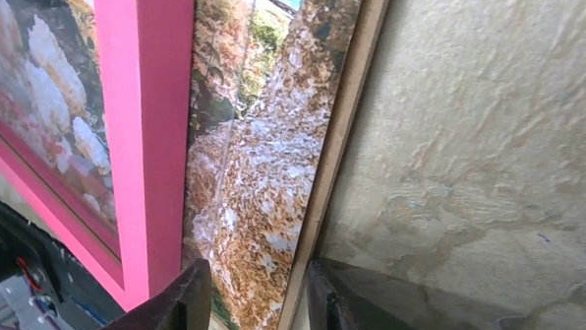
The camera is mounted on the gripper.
Operator: Estimate depth: the brown backing board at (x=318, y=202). Report lengths in inches.
Robot: It's about 5.1 in away.
Operator: In which direction and by how much should the end effector translate sideways to align with the brown backing board in inches?
Robot: 0.7 in to the right, more or less.
